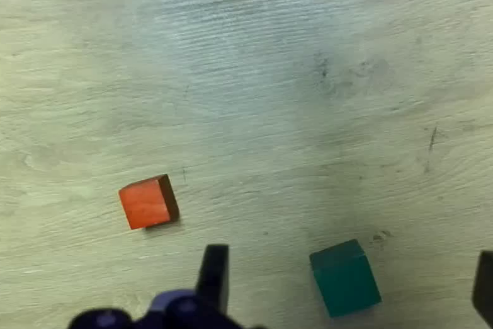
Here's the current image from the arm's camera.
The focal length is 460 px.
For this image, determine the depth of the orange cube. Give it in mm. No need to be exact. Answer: 417 millimetres
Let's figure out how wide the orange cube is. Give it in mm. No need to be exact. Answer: 46 millimetres
